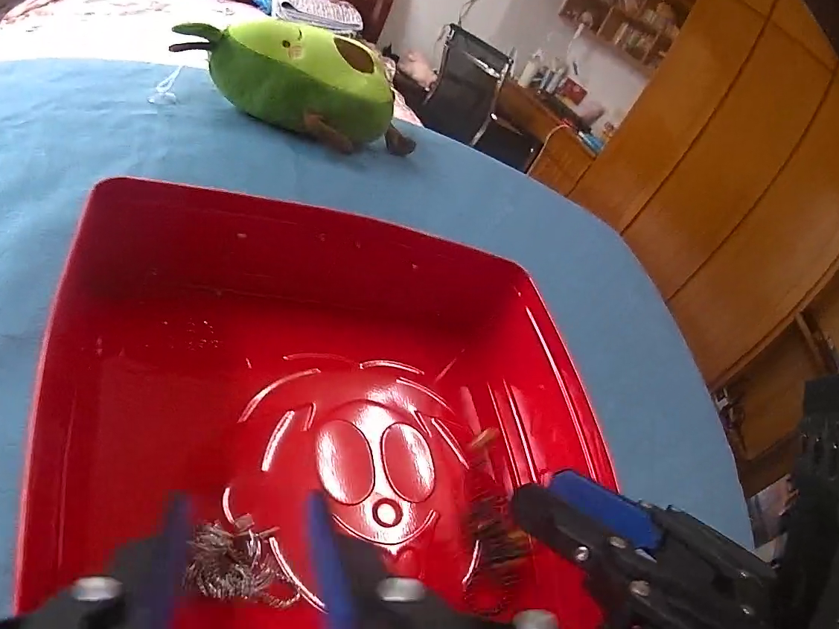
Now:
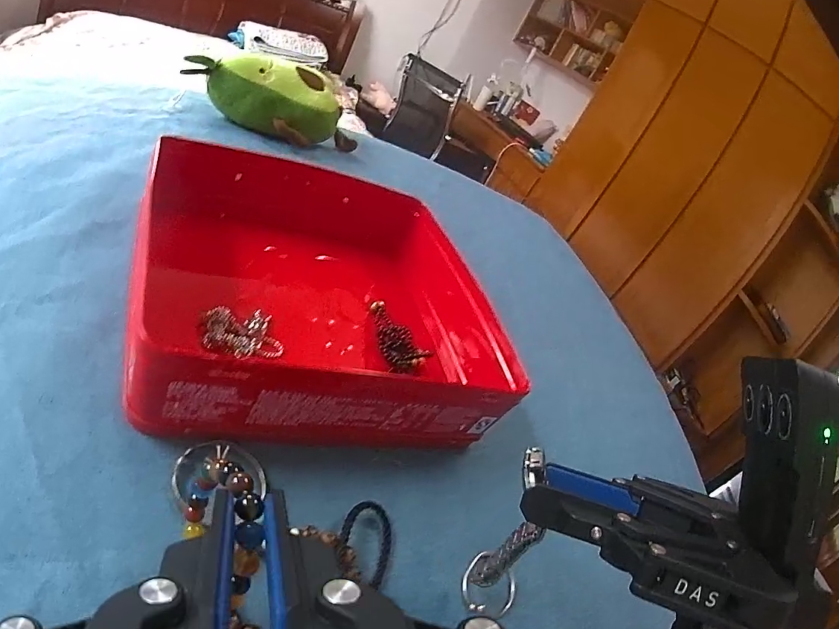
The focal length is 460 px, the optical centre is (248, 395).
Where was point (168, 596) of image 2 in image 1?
on the gripper
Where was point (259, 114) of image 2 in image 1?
[282, 106]
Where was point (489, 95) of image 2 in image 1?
[534, 71]
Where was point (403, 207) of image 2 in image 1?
[497, 277]
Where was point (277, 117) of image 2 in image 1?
[308, 111]
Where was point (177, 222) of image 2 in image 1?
[142, 318]
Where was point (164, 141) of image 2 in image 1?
[104, 187]
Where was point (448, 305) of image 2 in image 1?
[551, 456]
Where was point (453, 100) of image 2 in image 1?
[499, 76]
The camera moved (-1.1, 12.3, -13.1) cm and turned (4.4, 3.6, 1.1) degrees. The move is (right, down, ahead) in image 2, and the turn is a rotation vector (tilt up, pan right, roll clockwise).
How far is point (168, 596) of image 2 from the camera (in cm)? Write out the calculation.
In image 1: it moves with the camera, so can't triangulate
Estimated depth ≈ 7.6 cm
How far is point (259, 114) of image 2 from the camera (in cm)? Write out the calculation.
In image 1: (282, 106)
Lens distortion: too large to triangulate
Estimated depth ≈ 49.3 cm
